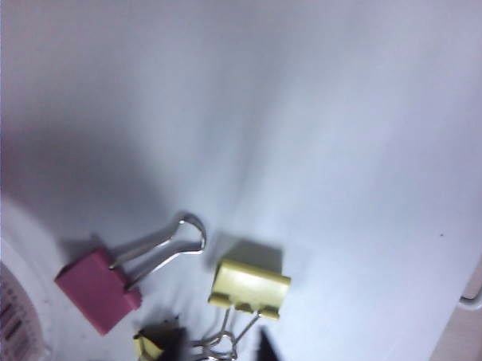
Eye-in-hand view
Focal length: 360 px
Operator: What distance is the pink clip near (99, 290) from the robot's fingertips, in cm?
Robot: ~5 cm
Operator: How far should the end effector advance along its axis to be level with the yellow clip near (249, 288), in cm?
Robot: ~3 cm
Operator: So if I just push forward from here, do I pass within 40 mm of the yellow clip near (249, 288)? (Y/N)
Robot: Y
